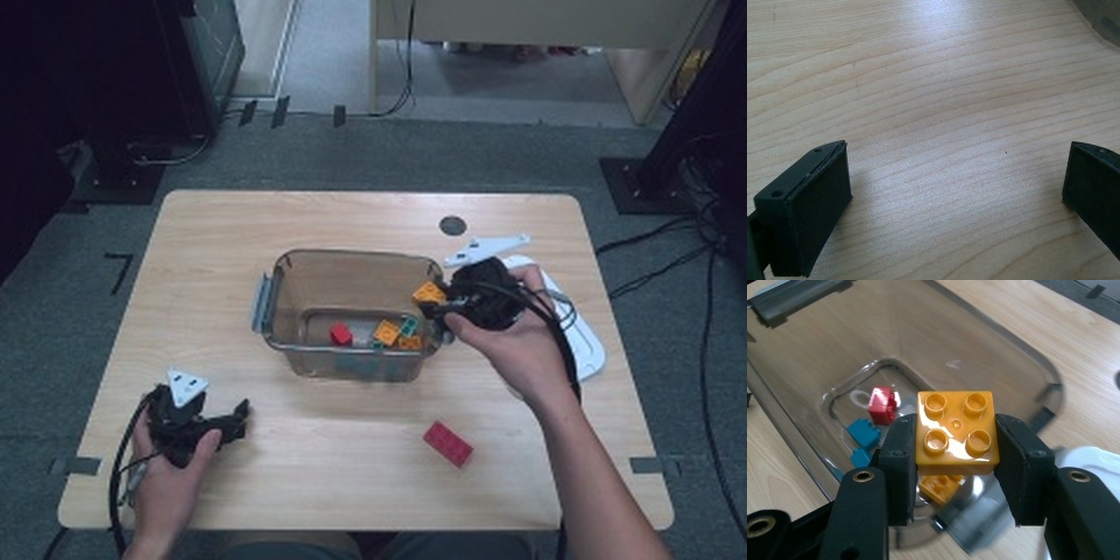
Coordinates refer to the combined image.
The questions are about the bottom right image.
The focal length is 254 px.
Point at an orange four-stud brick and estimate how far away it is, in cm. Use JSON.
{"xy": [957, 433], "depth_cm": 9.8}
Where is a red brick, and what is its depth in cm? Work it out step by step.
Position in the image: (883, 404)
Edge pixels: (883, 386), (883, 423)
Apparent span = 423 - 386 = 37 px
Real span ~ 4.1 cm
Distance from the camera = focal length * real span / apparent span = 254 * 4.1 / 37 = 28.1 cm
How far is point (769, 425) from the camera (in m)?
0.298
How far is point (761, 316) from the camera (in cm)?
21.6
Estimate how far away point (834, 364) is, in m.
0.310
